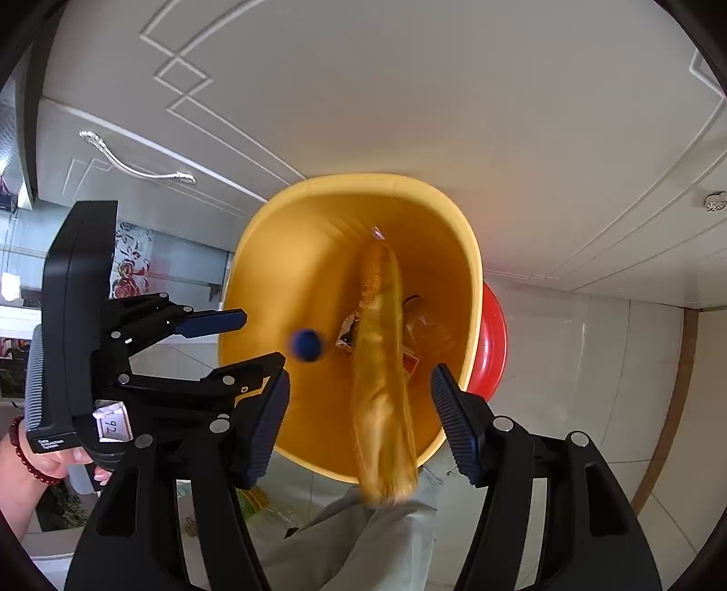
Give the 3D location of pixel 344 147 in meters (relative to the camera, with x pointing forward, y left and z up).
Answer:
(0.160, 0.012, 0.097)

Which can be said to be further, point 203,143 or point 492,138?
point 203,143

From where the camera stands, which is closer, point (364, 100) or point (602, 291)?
point (364, 100)

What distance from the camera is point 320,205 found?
22.5 centimetres

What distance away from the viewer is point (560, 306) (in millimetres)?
509

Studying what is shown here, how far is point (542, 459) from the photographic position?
0.200 feet

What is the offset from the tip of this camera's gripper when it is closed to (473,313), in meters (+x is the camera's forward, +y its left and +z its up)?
(0.018, -0.060, 0.028)

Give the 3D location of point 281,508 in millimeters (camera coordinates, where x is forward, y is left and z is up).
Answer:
(759, 292, -743)

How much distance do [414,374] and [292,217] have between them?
25.3 cm

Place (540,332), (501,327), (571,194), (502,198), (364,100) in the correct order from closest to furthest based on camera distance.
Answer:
(364,100), (571,194), (502,198), (501,327), (540,332)

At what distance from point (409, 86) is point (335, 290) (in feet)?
0.956

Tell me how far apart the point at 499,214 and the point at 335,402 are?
10.16 inches

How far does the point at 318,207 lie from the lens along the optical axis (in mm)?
229

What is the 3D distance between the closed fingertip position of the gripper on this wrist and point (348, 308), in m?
0.261

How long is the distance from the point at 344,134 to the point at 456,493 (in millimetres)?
765

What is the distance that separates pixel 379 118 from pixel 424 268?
0.223m

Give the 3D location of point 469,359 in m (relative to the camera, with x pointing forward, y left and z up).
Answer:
(0.145, -0.059, -0.033)

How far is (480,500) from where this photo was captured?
1.746 feet

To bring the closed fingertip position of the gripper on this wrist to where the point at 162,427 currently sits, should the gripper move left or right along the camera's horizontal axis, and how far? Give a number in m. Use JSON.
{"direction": "left", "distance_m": 0.092}

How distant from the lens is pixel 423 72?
0.084m

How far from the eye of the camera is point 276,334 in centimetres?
29.5

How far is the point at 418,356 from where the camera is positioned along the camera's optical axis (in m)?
0.363

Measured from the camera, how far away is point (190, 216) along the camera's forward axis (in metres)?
0.374

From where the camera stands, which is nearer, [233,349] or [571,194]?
[571,194]

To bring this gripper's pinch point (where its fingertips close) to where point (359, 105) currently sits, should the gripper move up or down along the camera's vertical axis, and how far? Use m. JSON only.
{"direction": "up", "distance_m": 0.133}

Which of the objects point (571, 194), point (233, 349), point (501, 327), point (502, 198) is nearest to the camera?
point (571, 194)

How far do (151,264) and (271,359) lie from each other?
2.150ft
